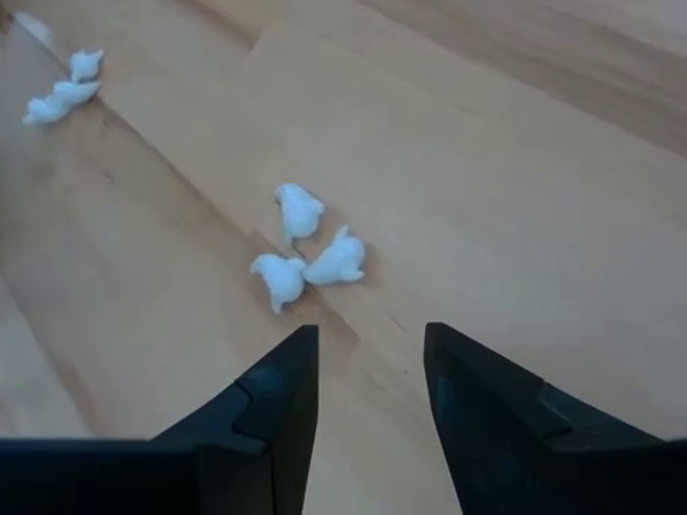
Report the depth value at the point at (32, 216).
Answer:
12 inches.
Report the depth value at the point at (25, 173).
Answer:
12 inches.
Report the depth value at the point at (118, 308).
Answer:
10 inches.
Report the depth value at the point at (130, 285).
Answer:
10 inches.
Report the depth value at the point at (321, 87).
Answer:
8 inches.
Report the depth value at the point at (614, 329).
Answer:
6 inches.
